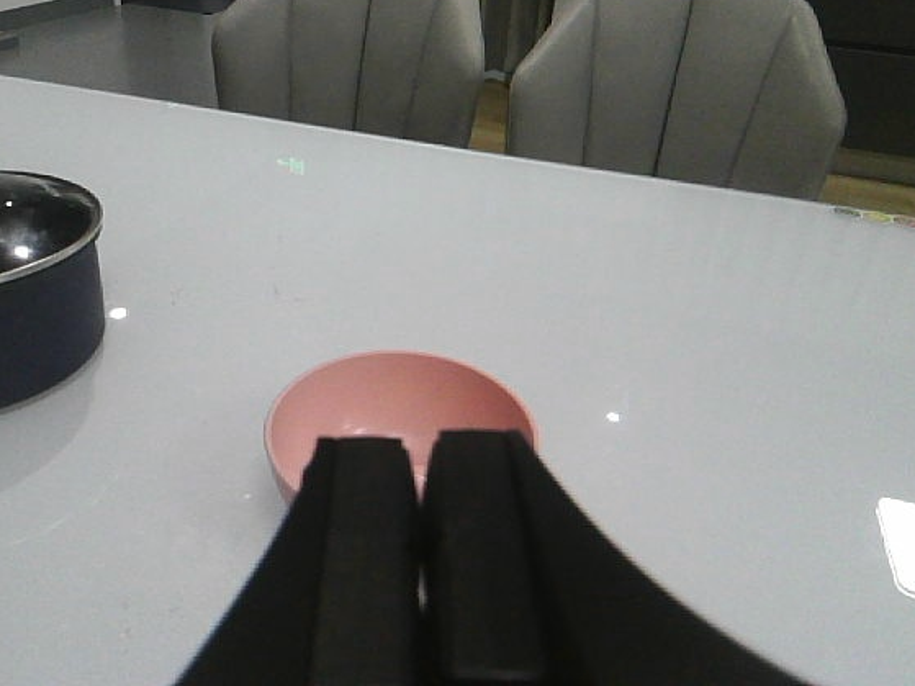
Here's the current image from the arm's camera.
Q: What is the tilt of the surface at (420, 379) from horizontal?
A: ~65 deg.
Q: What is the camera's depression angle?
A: ~33 deg.
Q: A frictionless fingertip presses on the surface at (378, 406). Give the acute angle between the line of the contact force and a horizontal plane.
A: ~33 deg.
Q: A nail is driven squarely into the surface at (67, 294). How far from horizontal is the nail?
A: ~8 deg.
